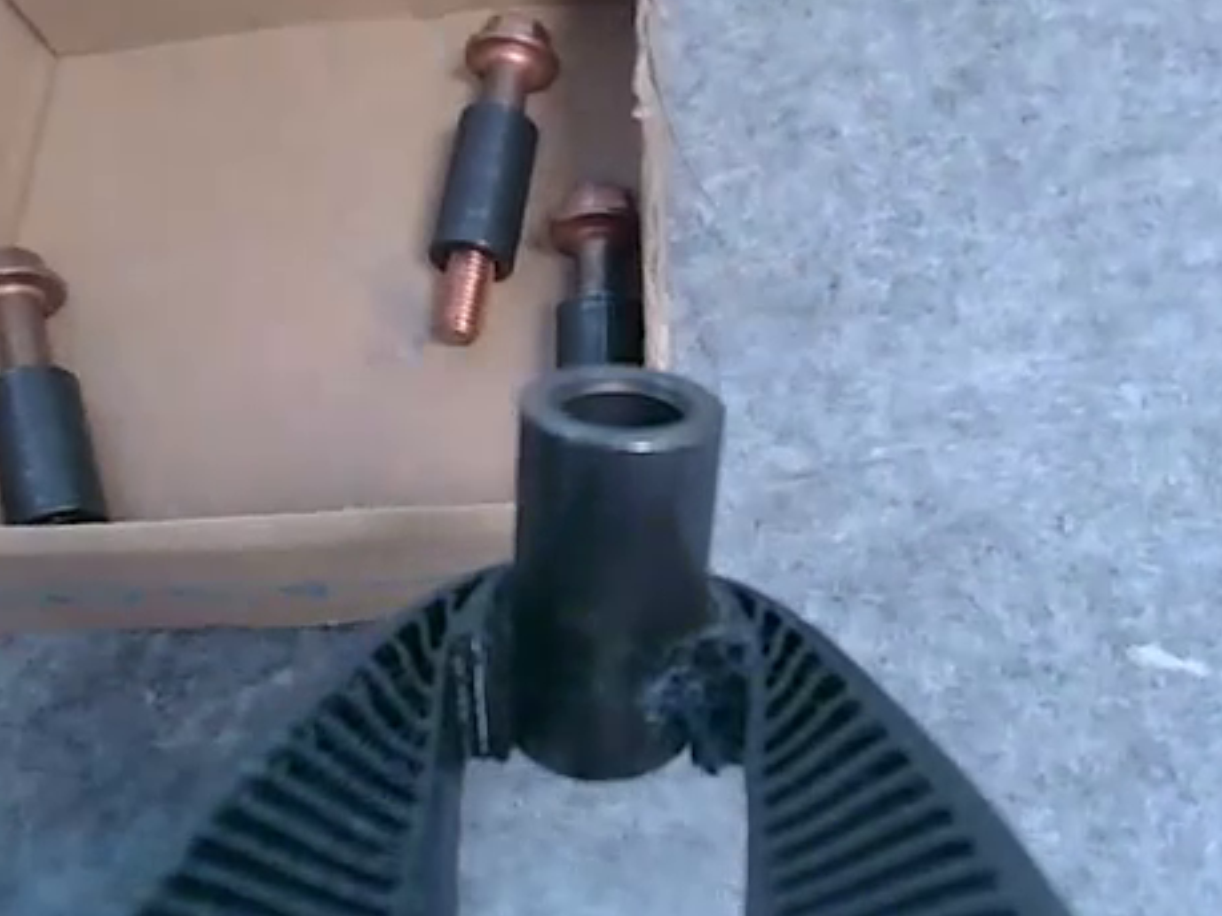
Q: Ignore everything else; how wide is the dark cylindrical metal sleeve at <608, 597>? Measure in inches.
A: 0.7
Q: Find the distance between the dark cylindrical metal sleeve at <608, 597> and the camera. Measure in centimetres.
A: 10.8
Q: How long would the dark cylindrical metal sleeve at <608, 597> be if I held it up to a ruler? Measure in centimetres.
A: 4.0
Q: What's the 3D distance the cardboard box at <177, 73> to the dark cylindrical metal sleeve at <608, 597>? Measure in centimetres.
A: 23.4
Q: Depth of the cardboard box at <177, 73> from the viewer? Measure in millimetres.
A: 291
